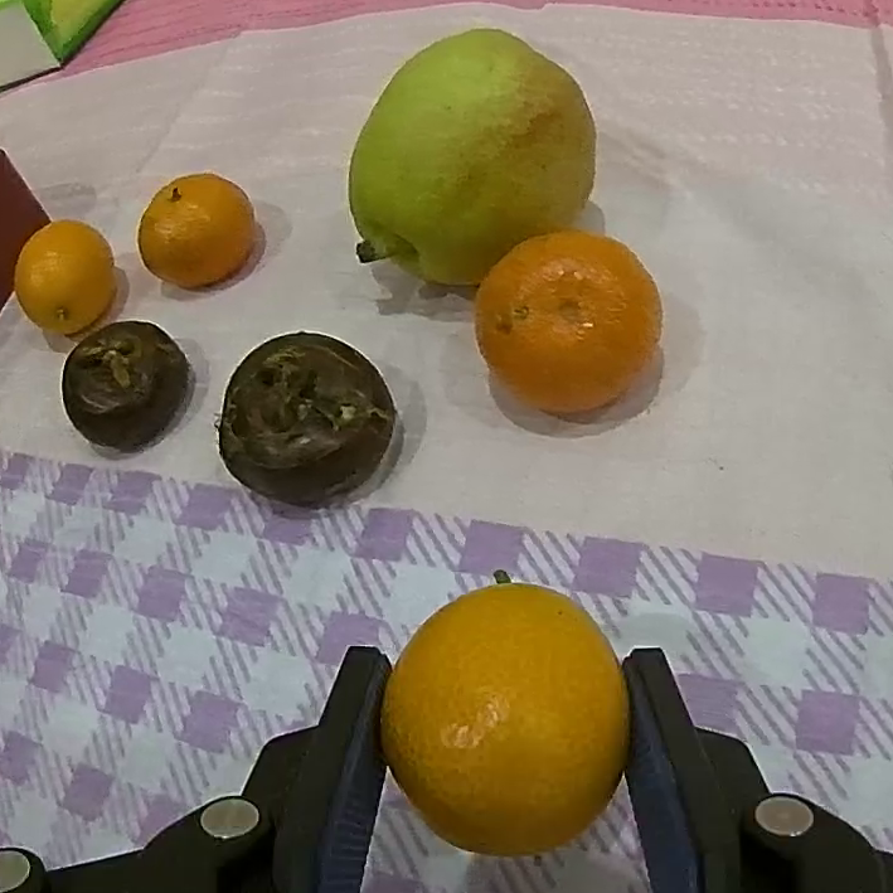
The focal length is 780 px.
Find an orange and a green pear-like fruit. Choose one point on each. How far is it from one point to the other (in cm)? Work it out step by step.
Orange: at (566, 312), depth ≈ 16.1 cm
Green pear-like fruit: at (475, 154), depth ≈ 16.6 cm
Gap in the image plane ≈ 4.3 cm
Depth gap = 16.6 − 16.1 = 0.5 cm
Distance = √(gap in the image plane² + depth gap²) = √(4.3² + 0.5²) = 4.3 cm
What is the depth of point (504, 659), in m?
0.101
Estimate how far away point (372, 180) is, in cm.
17.8
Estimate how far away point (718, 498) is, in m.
0.166
